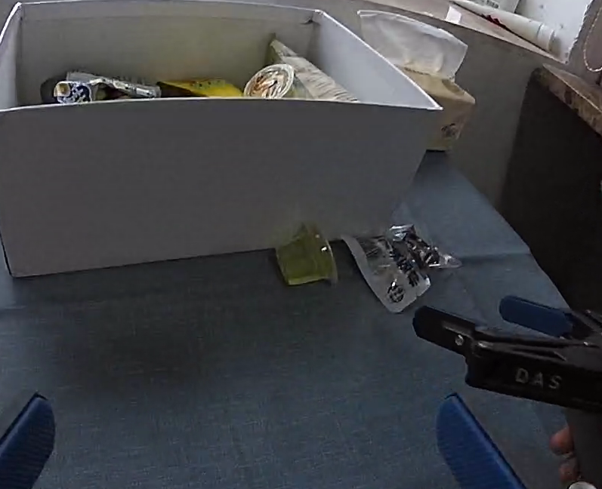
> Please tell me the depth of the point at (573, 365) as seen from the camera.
approximately 177 mm
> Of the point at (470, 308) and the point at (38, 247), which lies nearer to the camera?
the point at (38, 247)
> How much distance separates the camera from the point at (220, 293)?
approximately 292 mm
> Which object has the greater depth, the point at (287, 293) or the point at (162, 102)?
the point at (287, 293)
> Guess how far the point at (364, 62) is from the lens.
approximately 373 mm
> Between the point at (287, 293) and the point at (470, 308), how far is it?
approximately 148 mm
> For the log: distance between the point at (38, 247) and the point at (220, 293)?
approximately 118 mm
